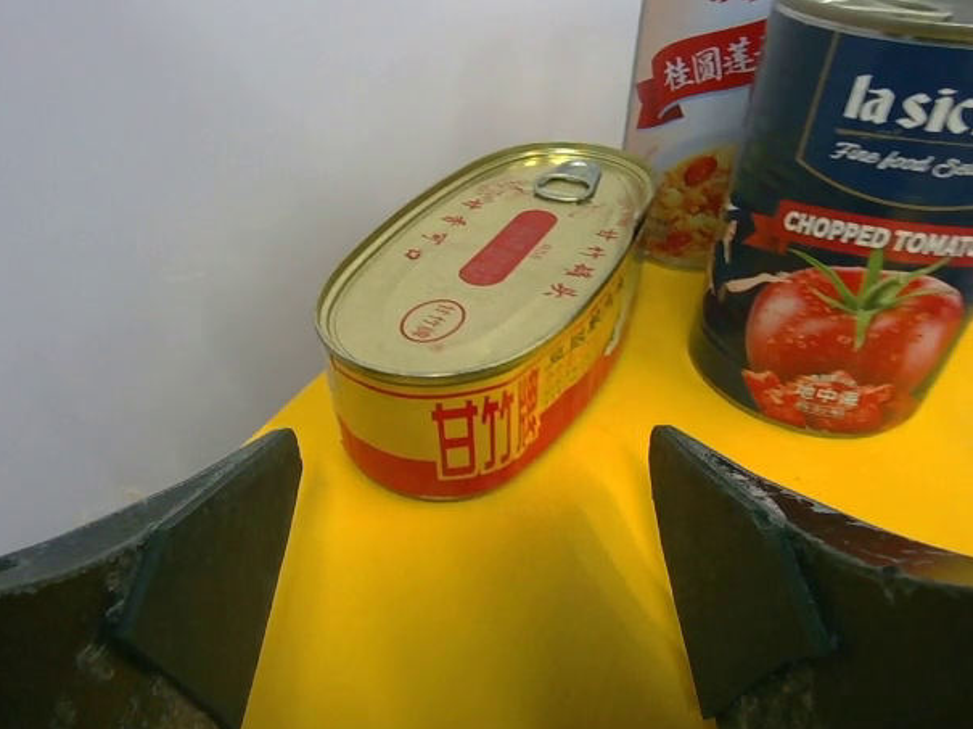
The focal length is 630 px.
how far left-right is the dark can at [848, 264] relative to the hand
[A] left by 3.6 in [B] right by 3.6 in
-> B
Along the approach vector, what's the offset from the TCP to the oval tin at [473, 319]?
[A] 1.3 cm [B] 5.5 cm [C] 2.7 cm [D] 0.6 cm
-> C
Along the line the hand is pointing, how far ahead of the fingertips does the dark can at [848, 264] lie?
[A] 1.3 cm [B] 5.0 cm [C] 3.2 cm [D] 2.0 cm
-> C
